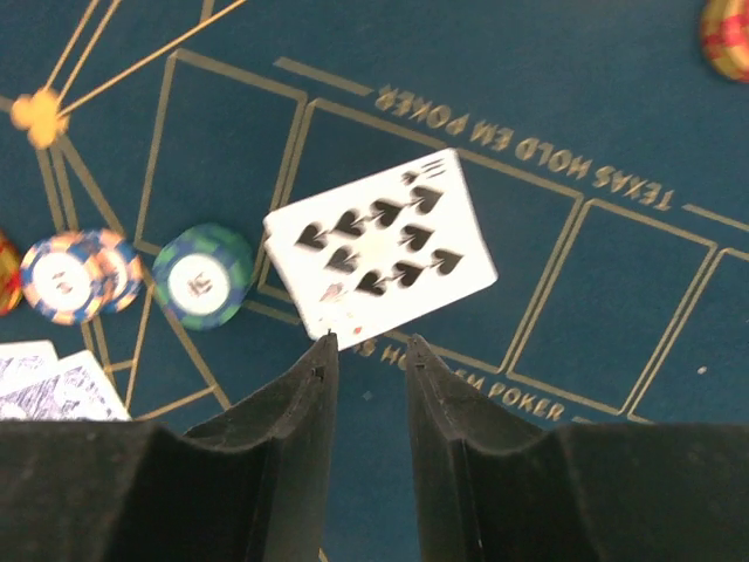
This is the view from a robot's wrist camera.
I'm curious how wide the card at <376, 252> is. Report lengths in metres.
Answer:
0.092 m.
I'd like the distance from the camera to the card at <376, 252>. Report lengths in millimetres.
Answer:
210 mm.
